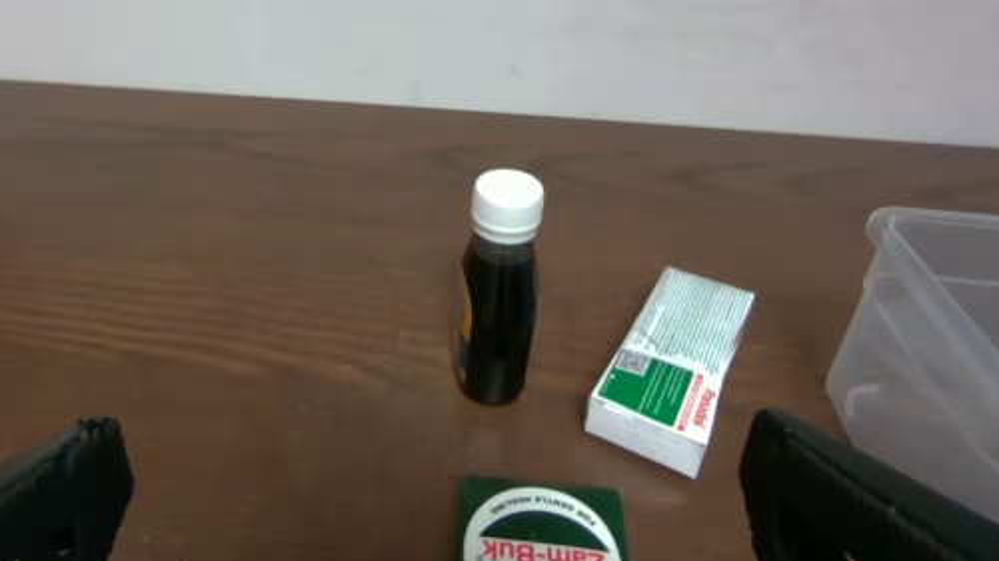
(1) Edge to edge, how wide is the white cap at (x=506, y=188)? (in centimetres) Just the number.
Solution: 2.8
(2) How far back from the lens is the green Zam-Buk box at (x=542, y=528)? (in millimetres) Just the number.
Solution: 235
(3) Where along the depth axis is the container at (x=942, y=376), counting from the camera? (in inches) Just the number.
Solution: 10.2
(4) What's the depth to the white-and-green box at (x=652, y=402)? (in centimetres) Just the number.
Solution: 28.4
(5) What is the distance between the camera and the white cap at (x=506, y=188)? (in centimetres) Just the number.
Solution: 26.9
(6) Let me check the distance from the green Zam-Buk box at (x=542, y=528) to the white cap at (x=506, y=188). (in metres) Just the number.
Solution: 0.130
